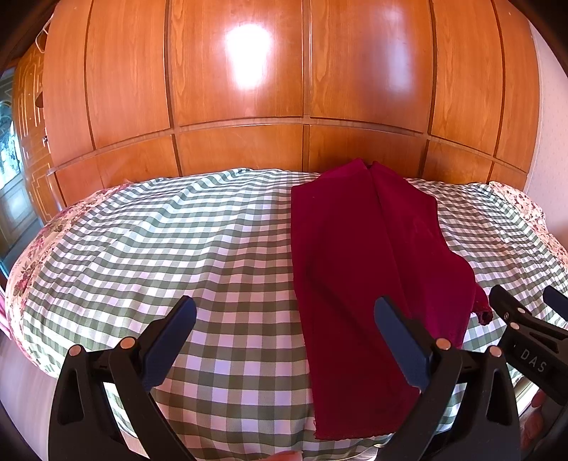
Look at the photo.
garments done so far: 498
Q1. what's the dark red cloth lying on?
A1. It's lying on a bed with a cloth cover spread over it.

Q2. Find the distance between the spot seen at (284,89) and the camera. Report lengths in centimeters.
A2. 45.0

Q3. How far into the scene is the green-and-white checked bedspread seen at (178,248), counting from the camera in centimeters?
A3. 31.3

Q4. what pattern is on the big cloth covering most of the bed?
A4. It has a green-and-white checked pattern.

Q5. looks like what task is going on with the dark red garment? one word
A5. Folding

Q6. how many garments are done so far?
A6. 498 garments are done so far.

